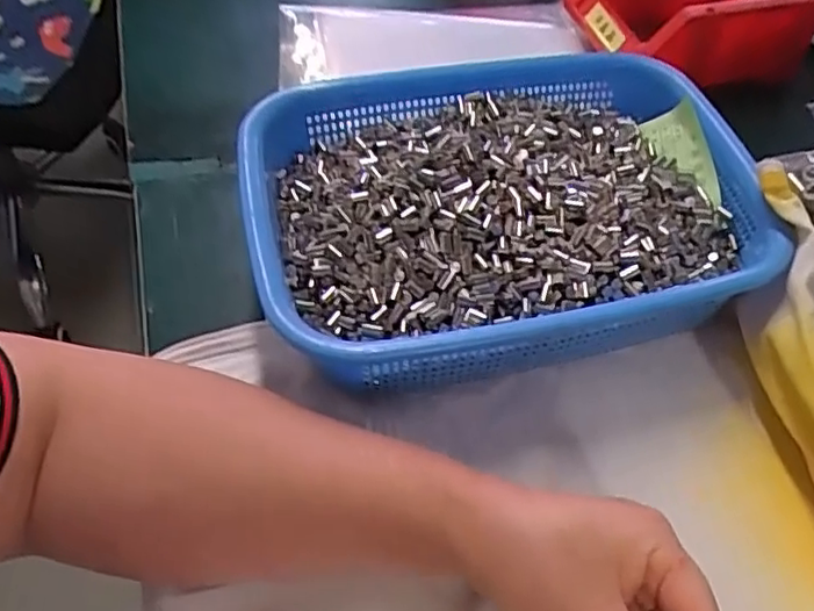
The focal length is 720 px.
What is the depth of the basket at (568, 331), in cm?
42.9
